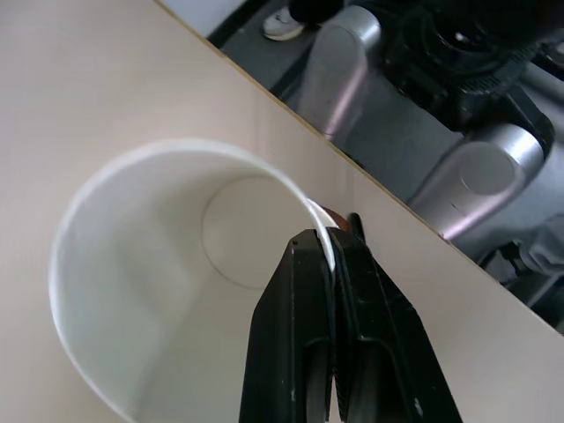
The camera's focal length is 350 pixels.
Depth estimate for point [373, 321], please. Approx. 0.060m
Depth estimate for point [352, 97], please. Approx. 0.530m
Depth estimate for point [443, 82], please. Approx. 0.417m
Depth estimate for point [132, 259], please. Approx. 0.111m
Depth estimate for point [352, 80], please. Approx. 0.499m
Depth estimate for point [497, 45], please. Approx. 0.361m
How much distance separates the camera from point [62, 288]? Approx. 0.084m
